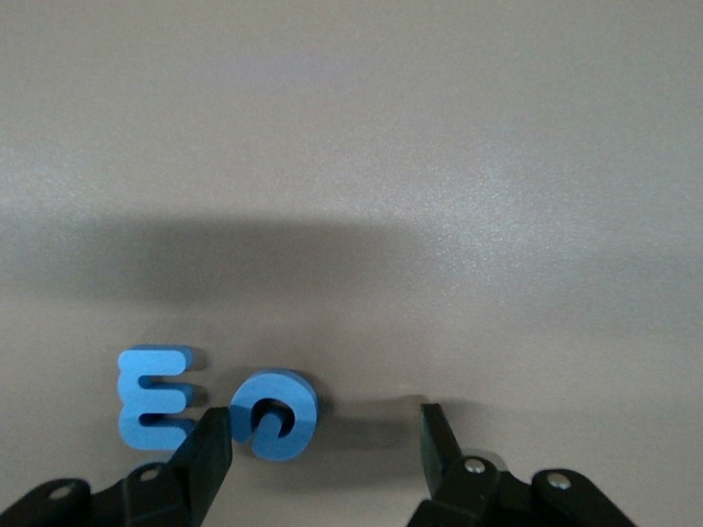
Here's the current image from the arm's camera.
Operator: How far from the camera would you say point <500, 301> is (cm)? Format: JSON
Robot: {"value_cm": 15.5}
Operator: Estimate depth: point <497, 384>. (in cm) Format: JSON
Robot: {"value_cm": 15.6}
Operator: please estimate depth for point <359, 168>
(in cm) Format: JSON
Robot: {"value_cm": 15.2}
Operator: the depth at point <684, 124> (cm)? Format: JSON
Robot: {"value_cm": 15.1}
Operator: What's the distance from my viewpoint to point <434, 261> (cm)? Format: JSON
Robot: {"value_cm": 15.4}
Operator: From this vantage point, how far off is point <501, 177> (cm)? Format: JSON
Robot: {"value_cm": 15.2}
